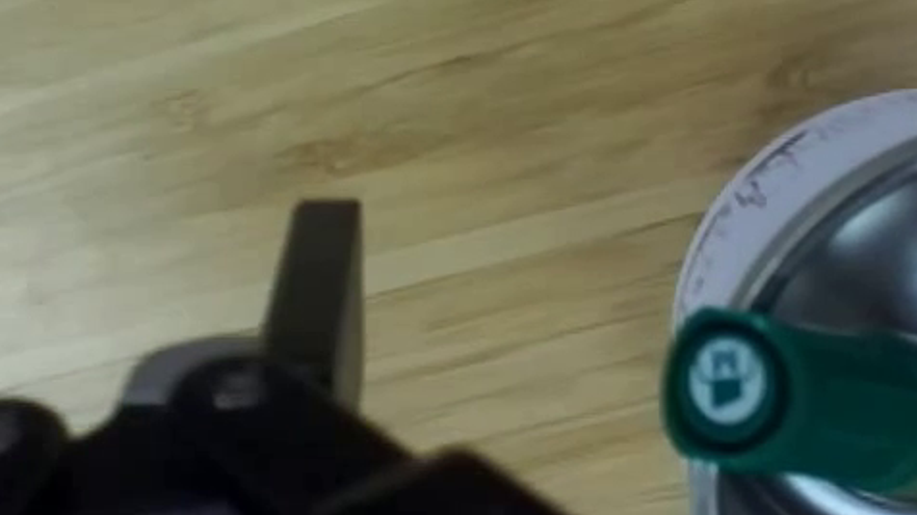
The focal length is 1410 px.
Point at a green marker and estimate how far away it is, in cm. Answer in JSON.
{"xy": [904, 417], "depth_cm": 14.9}
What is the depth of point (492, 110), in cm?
25.3
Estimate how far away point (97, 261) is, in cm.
26.2
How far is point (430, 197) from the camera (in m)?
0.255
